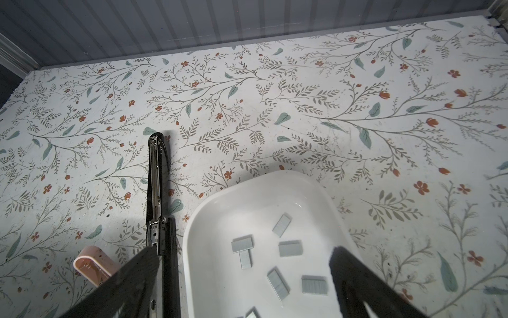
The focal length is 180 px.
If I rotate the picture 270 degrees clockwise, is the gripper below or above the long black stapler at (x=155, y=176)?
Above

To nudge the long black stapler at (x=155, y=176) with the gripper, which way should the gripper head, left or right, from the camera's view?
Left

